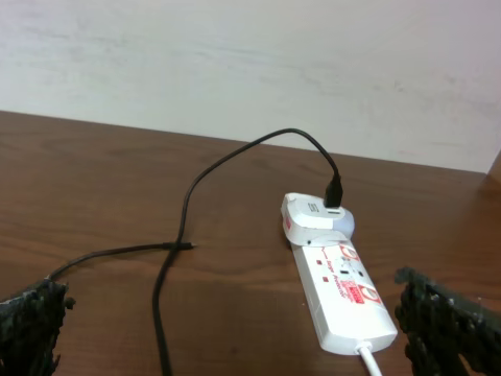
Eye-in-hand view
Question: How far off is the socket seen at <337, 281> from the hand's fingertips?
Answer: 23.4 cm.

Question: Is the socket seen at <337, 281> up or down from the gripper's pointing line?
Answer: Down.

